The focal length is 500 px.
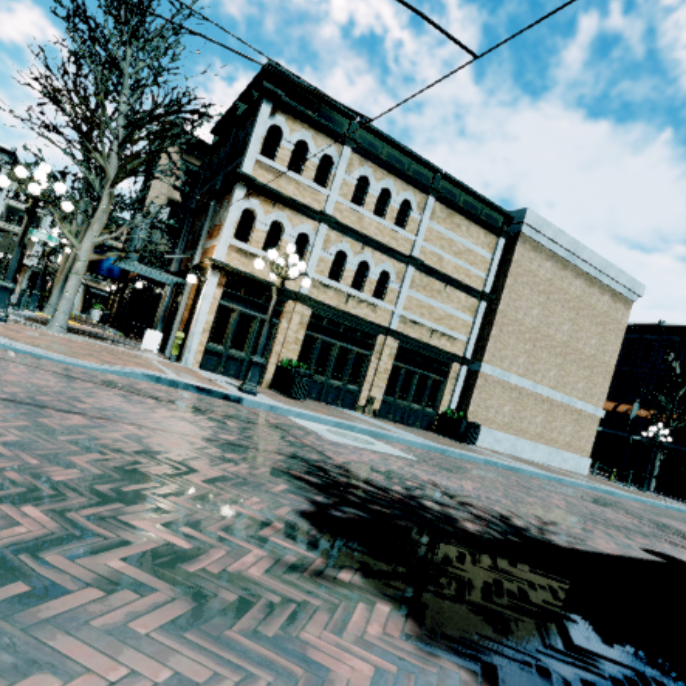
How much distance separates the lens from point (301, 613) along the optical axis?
2092 mm

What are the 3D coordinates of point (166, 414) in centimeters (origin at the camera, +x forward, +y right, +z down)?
(625, -222, 91)

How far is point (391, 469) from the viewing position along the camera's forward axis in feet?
23.7

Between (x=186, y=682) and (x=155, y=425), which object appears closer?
(x=186, y=682)

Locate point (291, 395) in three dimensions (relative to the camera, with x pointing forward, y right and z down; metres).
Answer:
(14.83, -1.52, 1.60)

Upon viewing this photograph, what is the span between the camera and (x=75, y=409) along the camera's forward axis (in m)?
4.94

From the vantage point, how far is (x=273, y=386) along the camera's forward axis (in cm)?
1630

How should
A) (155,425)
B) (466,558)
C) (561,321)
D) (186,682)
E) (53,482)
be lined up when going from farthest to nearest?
(561,321) > (155,425) > (466,558) > (53,482) > (186,682)

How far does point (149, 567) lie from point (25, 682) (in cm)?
84

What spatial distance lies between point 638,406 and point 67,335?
141 feet

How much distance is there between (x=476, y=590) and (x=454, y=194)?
18.8 m

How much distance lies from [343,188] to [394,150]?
260 cm

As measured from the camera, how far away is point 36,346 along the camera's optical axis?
958 cm

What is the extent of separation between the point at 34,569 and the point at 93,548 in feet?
1.01

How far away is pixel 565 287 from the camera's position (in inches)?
930

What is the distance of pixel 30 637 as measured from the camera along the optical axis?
4.83 feet

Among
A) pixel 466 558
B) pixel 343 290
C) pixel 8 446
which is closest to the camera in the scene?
pixel 8 446

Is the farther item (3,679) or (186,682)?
(186,682)

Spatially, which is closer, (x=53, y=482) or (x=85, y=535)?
(x=85, y=535)

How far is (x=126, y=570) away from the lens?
2.03 meters

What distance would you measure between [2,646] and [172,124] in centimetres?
1442

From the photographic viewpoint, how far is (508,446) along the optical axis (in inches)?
885

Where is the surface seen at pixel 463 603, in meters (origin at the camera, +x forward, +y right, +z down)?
(2.76, 0.70, 1.50)
